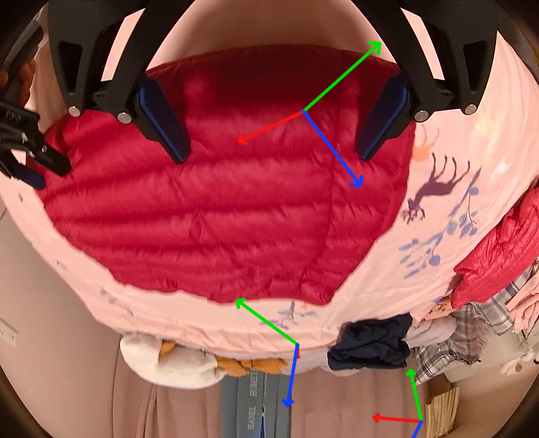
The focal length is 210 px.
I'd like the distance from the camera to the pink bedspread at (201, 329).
23.5 inches
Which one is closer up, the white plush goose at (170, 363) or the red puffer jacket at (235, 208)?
The red puffer jacket
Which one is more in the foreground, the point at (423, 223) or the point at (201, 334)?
The point at (423, 223)
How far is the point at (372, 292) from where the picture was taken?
16.3 inches
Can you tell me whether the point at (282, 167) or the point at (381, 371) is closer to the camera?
The point at (282, 167)
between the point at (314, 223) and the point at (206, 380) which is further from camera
The point at (206, 380)
